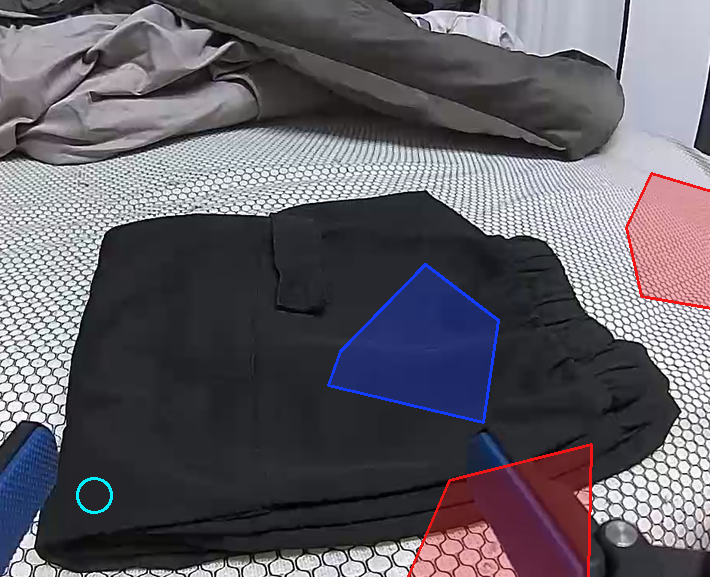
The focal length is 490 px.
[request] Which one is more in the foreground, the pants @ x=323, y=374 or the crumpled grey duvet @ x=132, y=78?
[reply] Looking at the pants @ x=323, y=374 and the crumpled grey duvet @ x=132, y=78, what sits nearer the lens is the pants.
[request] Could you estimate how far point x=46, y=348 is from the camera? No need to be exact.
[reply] Measured from the camera, point x=46, y=348 is 263 millimeters away.
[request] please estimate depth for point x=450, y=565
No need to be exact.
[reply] The estimated depth of point x=450, y=565 from the camera is 185 millimeters.
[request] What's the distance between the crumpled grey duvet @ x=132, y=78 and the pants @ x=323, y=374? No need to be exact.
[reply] The estimated distance from the pants @ x=323, y=374 to the crumpled grey duvet @ x=132, y=78 is 557 millimeters.
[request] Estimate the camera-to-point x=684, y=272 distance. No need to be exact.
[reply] The distance between the lens and point x=684, y=272 is 499 millimeters.
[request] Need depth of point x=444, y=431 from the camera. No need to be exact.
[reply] The depth of point x=444, y=431 is 224 millimeters.
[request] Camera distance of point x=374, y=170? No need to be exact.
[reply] Point x=374, y=170 has a depth from the camera of 605 millimeters.
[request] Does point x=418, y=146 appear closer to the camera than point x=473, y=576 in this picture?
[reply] no
